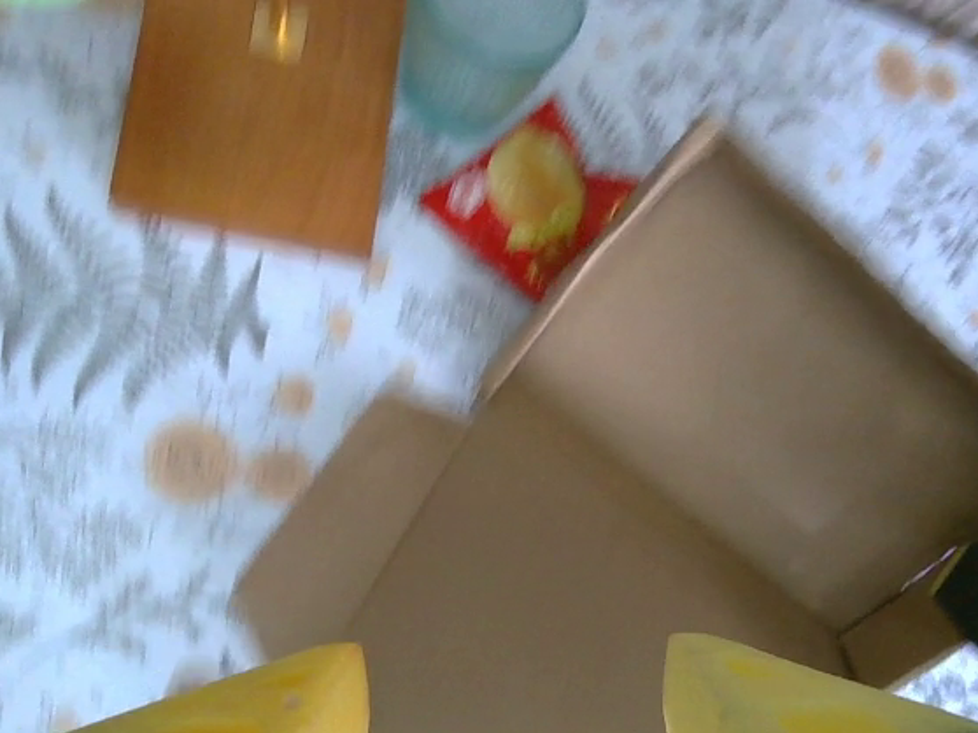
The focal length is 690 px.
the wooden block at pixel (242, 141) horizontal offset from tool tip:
Left 12.8 centimeters.
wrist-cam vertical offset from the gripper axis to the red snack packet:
Up 1.5 centimeters.
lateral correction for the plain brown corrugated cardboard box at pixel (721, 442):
Right.
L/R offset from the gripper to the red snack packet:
Right 0.9 centimeters.
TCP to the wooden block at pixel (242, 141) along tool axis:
28.2 centimeters.
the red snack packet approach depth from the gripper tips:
30.5 centimeters.
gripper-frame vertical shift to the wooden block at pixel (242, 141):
Up 5.1 centimeters.
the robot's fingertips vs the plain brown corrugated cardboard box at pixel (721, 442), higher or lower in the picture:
Lower.
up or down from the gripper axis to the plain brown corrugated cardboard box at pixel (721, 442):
Down.
